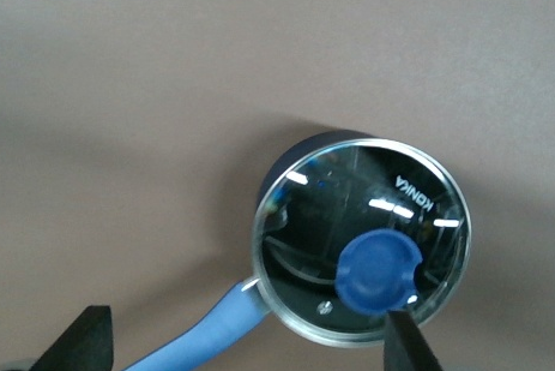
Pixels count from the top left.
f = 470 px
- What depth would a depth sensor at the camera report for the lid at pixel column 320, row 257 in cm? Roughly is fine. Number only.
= 36
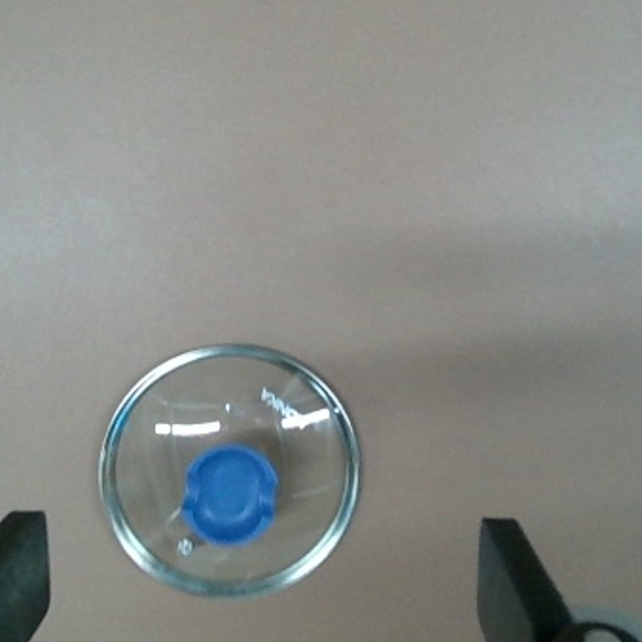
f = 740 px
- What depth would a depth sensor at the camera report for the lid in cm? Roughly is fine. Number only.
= 45
